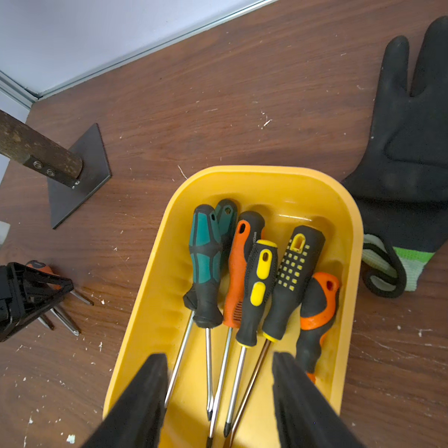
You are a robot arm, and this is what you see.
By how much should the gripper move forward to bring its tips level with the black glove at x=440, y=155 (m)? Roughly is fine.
About 0.14 meters.

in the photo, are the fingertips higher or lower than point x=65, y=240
In the photo, the fingertips appear lower than point x=65, y=240.

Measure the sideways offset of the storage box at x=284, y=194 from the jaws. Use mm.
60 millimeters to the right, approximately.

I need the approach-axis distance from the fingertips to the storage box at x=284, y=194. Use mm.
Close to 147 millimeters.

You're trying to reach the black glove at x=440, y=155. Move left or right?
Right for the black glove at x=440, y=155.

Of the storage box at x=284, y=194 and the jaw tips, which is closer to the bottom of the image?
The jaw tips are nearer the bottom of the image than the storage box at x=284, y=194.

